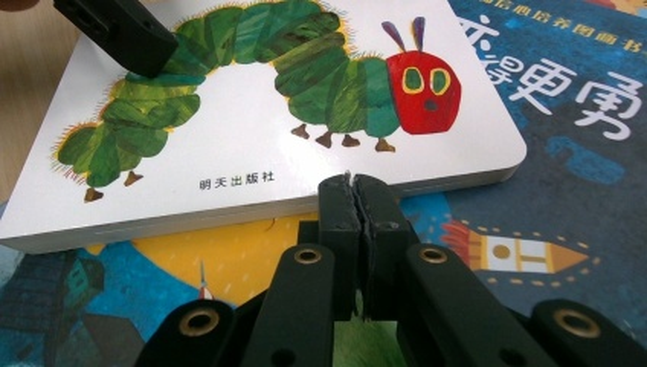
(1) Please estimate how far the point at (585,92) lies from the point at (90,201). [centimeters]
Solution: 18.1 cm
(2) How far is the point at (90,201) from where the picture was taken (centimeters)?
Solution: 9.8 cm
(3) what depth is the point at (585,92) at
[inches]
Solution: 5.1 in
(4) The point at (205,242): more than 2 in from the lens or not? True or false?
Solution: True
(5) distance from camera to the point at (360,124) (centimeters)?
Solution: 10.7 cm
